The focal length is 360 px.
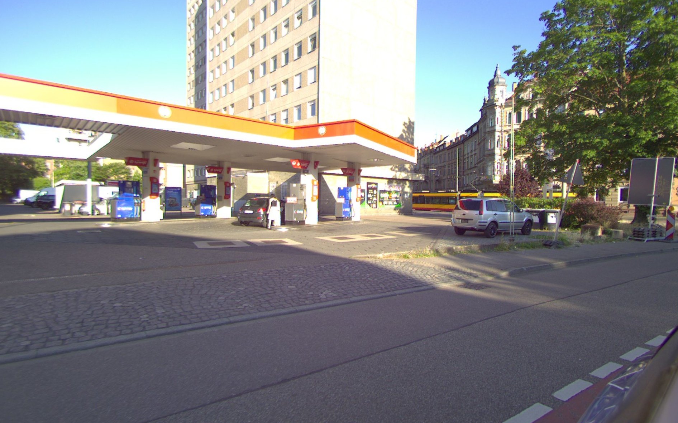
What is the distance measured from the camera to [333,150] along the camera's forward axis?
1749 centimetres

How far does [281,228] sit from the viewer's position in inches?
617

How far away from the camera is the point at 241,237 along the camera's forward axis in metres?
12.7

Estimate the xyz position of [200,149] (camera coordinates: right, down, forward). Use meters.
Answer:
(-6.75, -2.93, 17.22)

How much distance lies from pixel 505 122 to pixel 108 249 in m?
60.8

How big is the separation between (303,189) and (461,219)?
7288 millimetres

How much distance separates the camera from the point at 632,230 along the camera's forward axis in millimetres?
16861

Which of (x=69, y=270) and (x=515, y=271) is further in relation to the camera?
(x=515, y=271)

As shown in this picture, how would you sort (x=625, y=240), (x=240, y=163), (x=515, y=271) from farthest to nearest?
(x=240, y=163), (x=625, y=240), (x=515, y=271)

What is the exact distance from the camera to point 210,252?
29.9 ft

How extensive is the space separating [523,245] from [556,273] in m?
3.66

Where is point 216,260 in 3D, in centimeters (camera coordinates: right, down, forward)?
(-288, 112, 836)

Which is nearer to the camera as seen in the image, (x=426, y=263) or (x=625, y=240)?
(x=426, y=263)

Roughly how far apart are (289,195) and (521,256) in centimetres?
1021

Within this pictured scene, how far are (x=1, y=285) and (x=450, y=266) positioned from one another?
8617mm

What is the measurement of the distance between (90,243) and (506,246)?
12.5 m

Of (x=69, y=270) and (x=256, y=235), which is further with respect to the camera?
(x=256, y=235)

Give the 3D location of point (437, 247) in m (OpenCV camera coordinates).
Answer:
(2.79, 0.99, 10.11)

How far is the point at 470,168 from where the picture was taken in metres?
78.7

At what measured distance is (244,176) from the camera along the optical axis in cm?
3502

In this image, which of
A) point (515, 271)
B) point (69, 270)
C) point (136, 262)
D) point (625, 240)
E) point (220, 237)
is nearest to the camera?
point (69, 270)

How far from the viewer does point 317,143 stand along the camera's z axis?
1529cm

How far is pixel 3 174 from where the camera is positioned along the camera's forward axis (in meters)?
75.4
